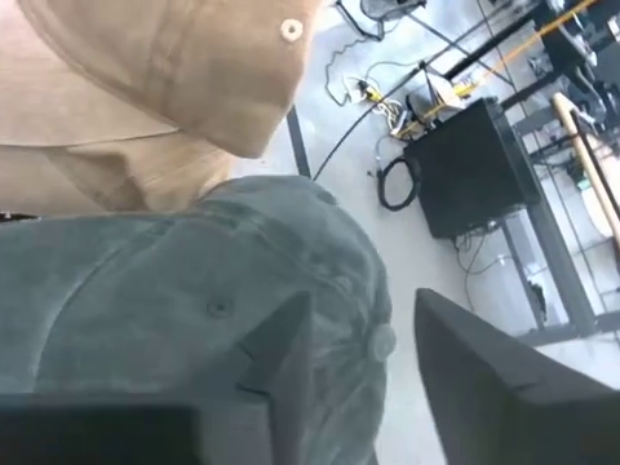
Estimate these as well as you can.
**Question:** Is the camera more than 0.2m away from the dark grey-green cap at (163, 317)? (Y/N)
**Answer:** N.

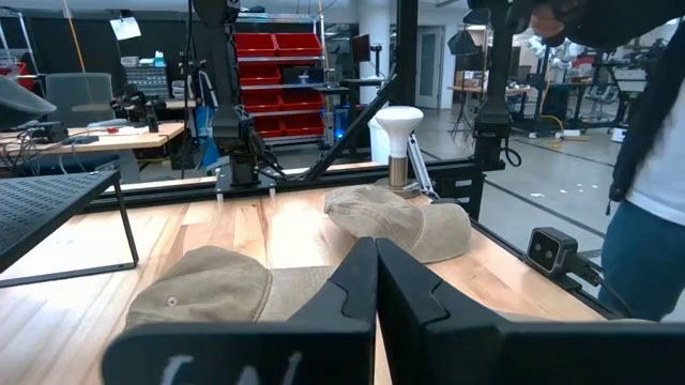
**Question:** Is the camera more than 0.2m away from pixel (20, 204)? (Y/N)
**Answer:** Y.

